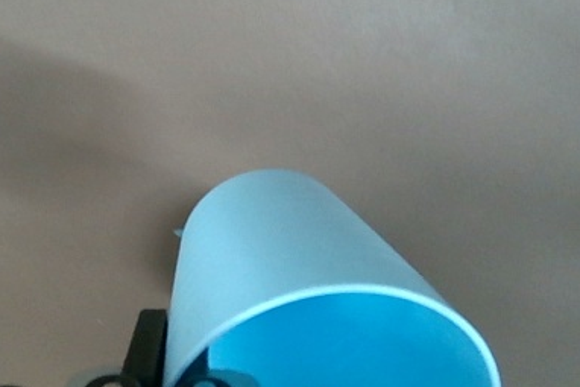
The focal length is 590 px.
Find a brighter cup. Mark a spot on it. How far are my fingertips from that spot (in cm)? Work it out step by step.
Where the fingertips would meet: pixel (172, 367), depth ≈ 16.4 cm
Brighter cup: pixel (293, 293), depth ≈ 11.4 cm
Forward = object depth − fingertip depth = 11.4 − 16.4 = -5.0 cm
Right of the fingertips ≈ 2.7 cm
Down from the fingertips ≈ -3.3 cm
Straight-line distance = √(forward² + right² + down²) = √((-5.0)² + 2.7² + (-3.3)²) = 6.6 cm
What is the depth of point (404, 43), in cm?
33.9
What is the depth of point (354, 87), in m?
0.344
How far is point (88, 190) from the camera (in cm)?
34.3
